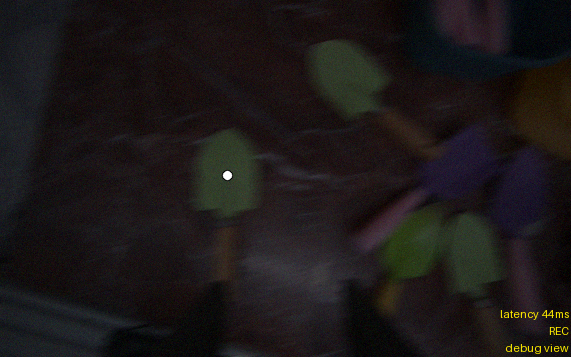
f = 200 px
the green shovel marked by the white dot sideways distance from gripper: 3 inches to the left
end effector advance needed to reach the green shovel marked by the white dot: 6 inches
